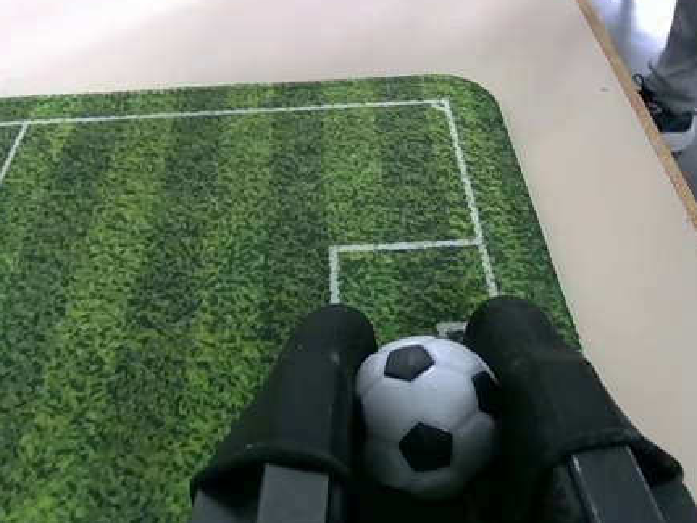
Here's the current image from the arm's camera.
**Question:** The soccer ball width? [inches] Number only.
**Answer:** 0.6

